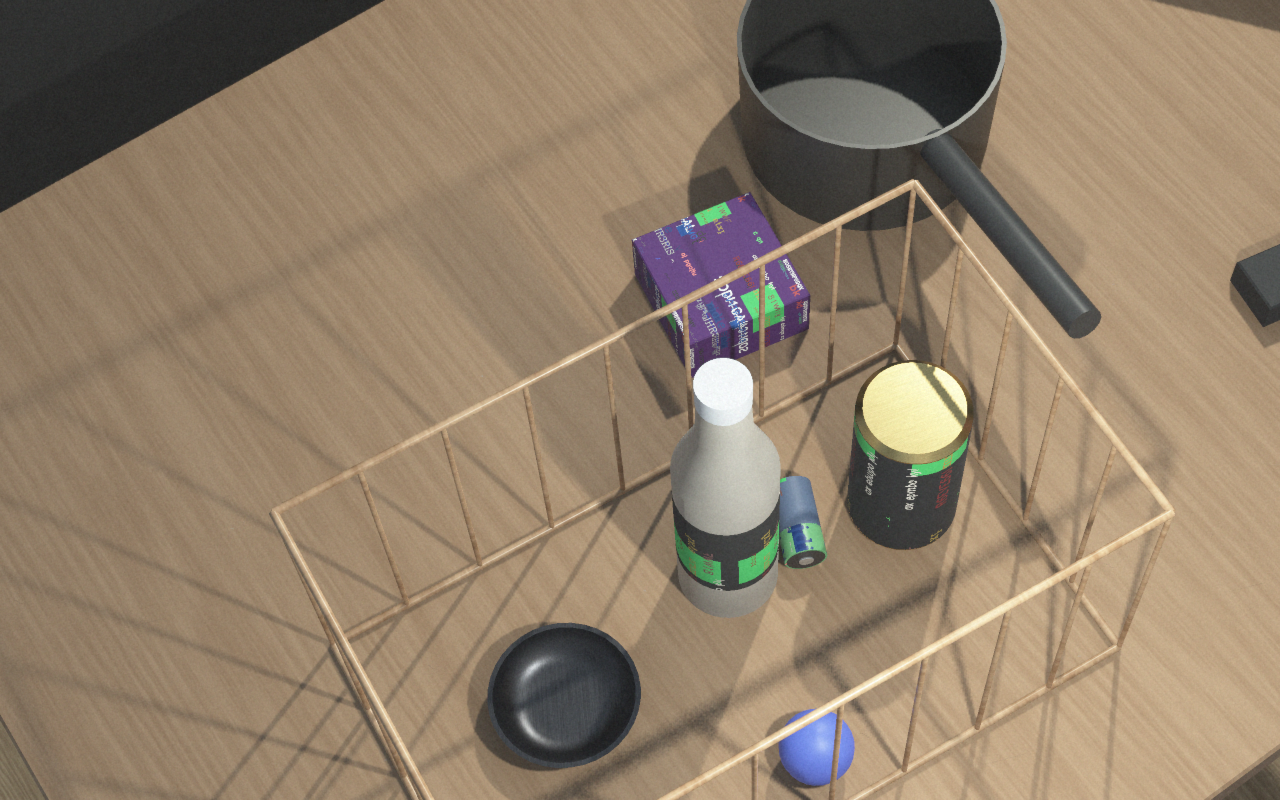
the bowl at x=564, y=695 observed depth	1.23 m
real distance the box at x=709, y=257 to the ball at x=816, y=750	0.33 m
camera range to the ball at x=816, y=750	1.17 m
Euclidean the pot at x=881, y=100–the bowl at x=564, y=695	0.47 m
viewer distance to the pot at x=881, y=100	1.43 m
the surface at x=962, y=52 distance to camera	1.42 m
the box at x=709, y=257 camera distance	1.33 m
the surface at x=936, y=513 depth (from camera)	1.23 m
